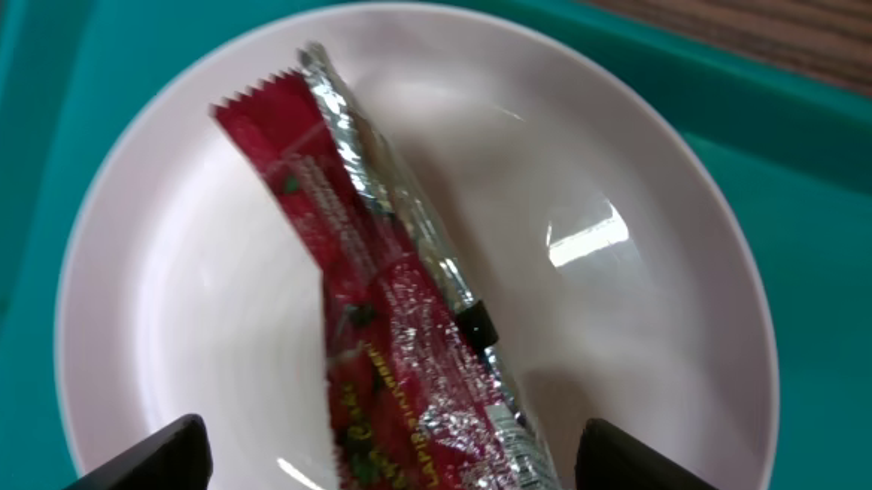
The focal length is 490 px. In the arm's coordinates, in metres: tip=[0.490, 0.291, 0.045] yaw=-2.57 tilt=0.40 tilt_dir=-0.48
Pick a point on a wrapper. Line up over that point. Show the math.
Wrapper: pixel (446, 469)
Spot straight below the gripper: (412, 398)
Gap right in the picture ≈ 0.009 m
Gap up in the picture ≈ -0.019 m
Picture right, in the arm's axes = (cos(yaw), sin(yaw)) = (cos(-2.57), sin(-2.57)) = (-0.841, -0.541)
Picture up, in the arm's axes = (-sin(yaw), cos(yaw)) = (0.541, -0.841)
Move = gap right * picture right + gap up * picture up = 0.009 * (-0.841, -0.541) + (-0.019) * (0.541, -0.841) = (-0.018, 0.011) m
New position = tip + move = (0.490, 0.291) + (-0.018, 0.011) = (0.472, 0.302) m
Distance to move = sqrt((-0.018)^2 + 0.011^2) = 0.021 m
Lined up already (within 0.02 m)? 0.021 >= 0.02, so no
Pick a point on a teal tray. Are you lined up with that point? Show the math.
Teal tray: pixel (88, 54)
Spot straight below the gripper: (412, 398)
Gap right in the picture ≈ -0.113 m
Gap up in the picture ≈ 0.100 m
Picture right, in the arm's axes = (cos(yaw), sin(yaw)) = (cos(-2.57), sin(-2.57)) = (-0.841, -0.541)
Picture up, in the arm's axes = (-sin(yaw), cos(yaw)) = (0.541, -0.841)
Move = gap right * picture right + gap up * picture up = -0.113 * (-0.841, -0.541) + 0.100 * (0.541, -0.841) = (0.149, -0.023) m
New position = tip + move = (0.490, 0.291) + (0.149, -0.023) = (0.639, 0.268) m
Distance to move = sqrt(0.149^2 + (-0.023)^2) = 0.151 m
Lined up (within 0.02 m)? 0.151 >= 0.02, so no
